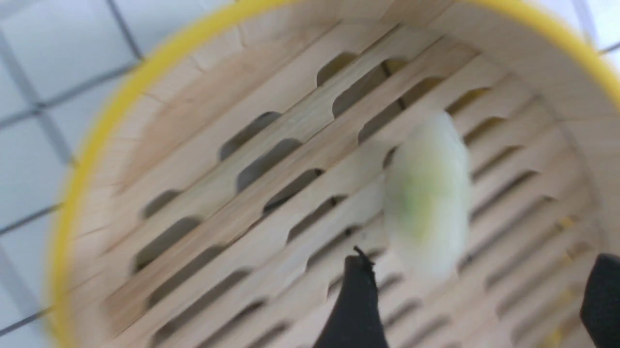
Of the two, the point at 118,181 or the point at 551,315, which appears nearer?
the point at 118,181

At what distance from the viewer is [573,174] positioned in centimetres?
17.5

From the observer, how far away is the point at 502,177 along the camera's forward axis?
178 mm

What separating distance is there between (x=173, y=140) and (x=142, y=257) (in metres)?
0.05

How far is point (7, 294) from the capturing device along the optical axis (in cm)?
19.0

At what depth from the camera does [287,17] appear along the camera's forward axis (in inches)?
5.88

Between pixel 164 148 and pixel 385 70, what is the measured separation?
9.1 centimetres

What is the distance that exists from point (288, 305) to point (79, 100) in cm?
12.3

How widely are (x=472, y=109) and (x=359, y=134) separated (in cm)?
4.5

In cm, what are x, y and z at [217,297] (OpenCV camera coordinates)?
(-3.8, 4.8, 17.6)

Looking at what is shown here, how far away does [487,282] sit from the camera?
0.612ft

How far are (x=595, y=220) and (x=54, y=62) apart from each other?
235mm

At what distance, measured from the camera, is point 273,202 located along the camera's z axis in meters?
0.18

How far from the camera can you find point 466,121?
6.81 inches

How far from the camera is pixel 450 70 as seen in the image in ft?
0.56

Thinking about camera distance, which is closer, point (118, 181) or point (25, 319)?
point (118, 181)

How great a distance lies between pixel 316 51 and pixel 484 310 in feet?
0.42

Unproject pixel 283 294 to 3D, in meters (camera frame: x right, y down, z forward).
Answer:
(-0.012, 0.047, 0.179)

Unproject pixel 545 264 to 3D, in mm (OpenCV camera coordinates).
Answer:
(99, 37, 188)

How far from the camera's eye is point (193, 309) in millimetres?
175
